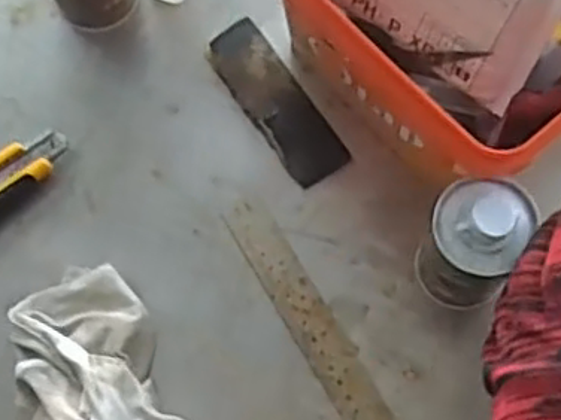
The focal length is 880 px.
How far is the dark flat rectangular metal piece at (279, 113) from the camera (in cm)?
56.0
